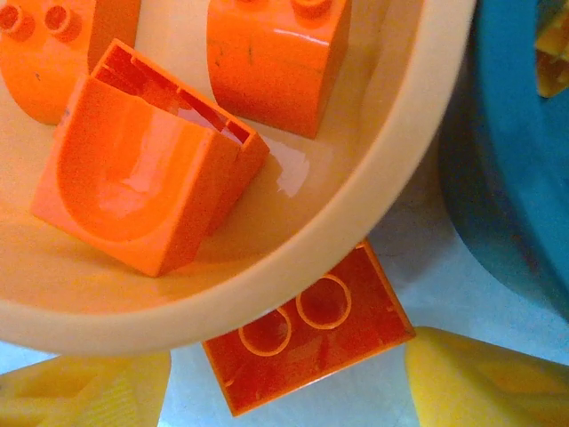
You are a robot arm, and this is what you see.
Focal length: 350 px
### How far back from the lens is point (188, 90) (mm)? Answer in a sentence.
The camera is separated from point (188, 90) by 90 mm.

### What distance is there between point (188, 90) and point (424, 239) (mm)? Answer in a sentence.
The distance of point (188, 90) from point (424, 239) is about 78 mm.

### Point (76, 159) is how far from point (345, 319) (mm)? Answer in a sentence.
The 3D distance between point (345, 319) and point (76, 159) comes to 70 mm.

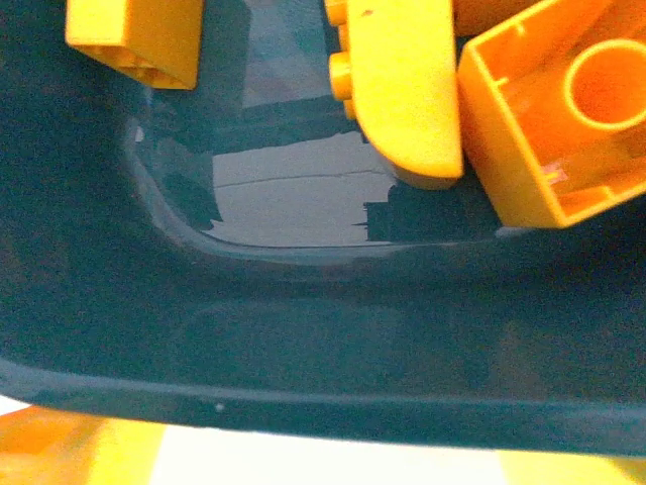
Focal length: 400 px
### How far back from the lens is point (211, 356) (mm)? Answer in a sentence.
The camera is separated from point (211, 356) by 62 mm.

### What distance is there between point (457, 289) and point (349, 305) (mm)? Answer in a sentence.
The distance of point (457, 289) from point (349, 305) is about 26 mm.

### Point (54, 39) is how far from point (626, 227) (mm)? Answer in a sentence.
The 3D distance between point (626, 227) and point (54, 39) comes to 145 mm.

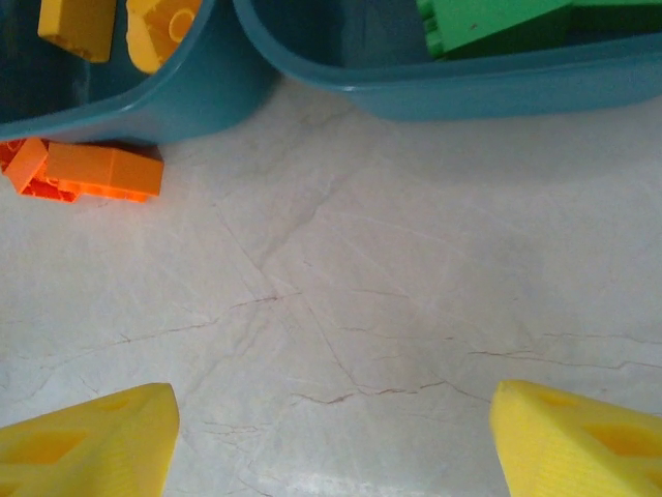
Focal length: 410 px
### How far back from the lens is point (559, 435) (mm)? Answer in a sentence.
The camera is separated from point (559, 435) by 67 mm.

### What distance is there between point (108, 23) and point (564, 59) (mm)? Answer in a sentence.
The distance of point (108, 23) from point (564, 59) is about 244 mm.

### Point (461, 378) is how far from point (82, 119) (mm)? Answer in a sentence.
The 3D distance between point (82, 119) and point (461, 378) comes to 174 mm.

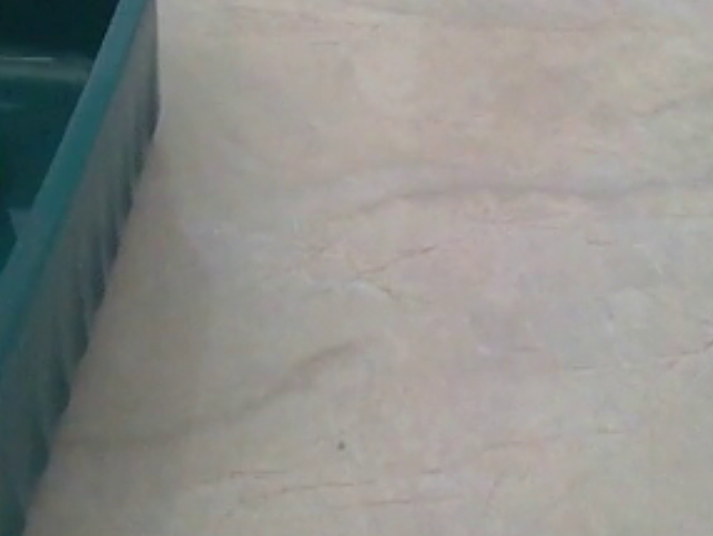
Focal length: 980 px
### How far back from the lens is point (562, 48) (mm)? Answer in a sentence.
The camera is separated from point (562, 48) by 323 mm.

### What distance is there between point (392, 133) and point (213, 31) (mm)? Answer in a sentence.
The distance of point (392, 133) from point (213, 31) is about 79 mm.

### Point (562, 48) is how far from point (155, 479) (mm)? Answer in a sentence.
The 3D distance between point (155, 479) and point (562, 48) comes to 199 mm.

